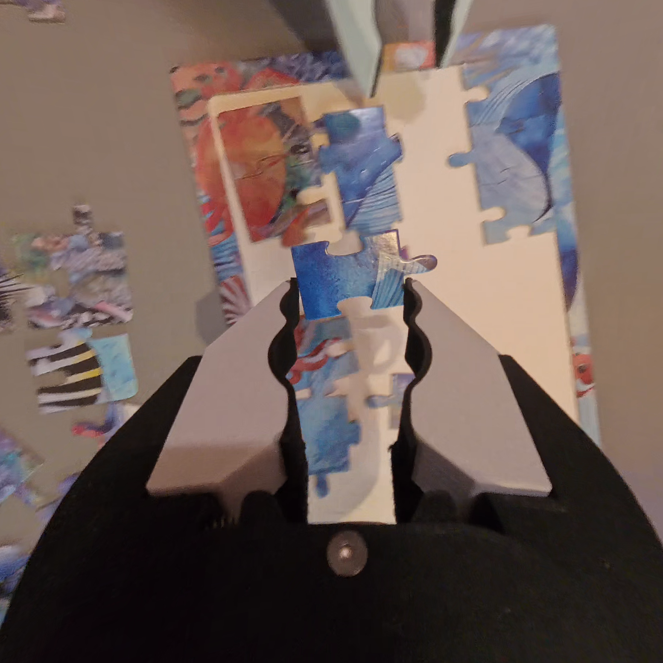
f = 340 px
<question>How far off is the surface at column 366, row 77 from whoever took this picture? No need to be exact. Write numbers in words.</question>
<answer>six inches</answer>
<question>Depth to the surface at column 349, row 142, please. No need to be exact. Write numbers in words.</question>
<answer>seven inches</answer>
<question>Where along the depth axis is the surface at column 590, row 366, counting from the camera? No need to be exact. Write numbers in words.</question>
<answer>nine inches</answer>
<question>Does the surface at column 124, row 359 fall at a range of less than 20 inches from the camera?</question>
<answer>yes</answer>
